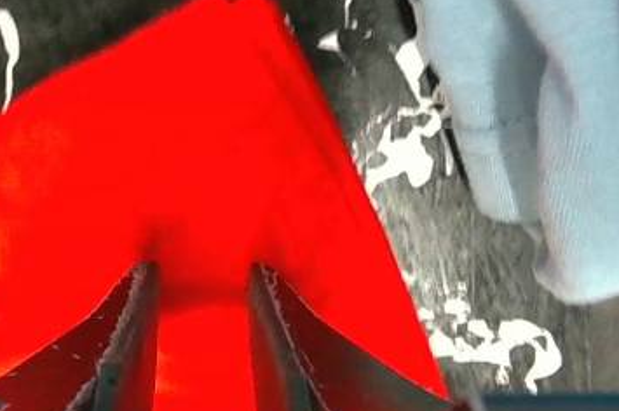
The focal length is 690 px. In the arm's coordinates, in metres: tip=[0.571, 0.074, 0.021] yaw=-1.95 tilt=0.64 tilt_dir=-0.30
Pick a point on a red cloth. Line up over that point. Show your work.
Red cloth: at (185, 150)
Spot straight below the gripper: (201, 280)
Error right in the picture ≈ -0.002 m
Error up in the picture ≈ 0.029 m
Picture right, in the arm's axes = (cos(yaw), sin(yaw)) = (cos(-1.95), sin(-1.95)) = (-0.370, -0.929)
Picture up, in the arm's axes = (-sin(yaw), cos(yaw)) = (0.929, -0.370)
Move = error right × picture right + error up × picture up = -0.002 × (-0.370, -0.929) + 0.029 × (0.929, -0.370) = (0.028, -0.009) m
Target = tip + move = (0.571, 0.074) + (0.028, -0.009) = (0.599, 0.065) m
Length of the move = √(0.028² + (-0.009)²) = 0.029 m
Lined up to begin with (within 0.02 m)? 0.029 ≥ 0.02, so no
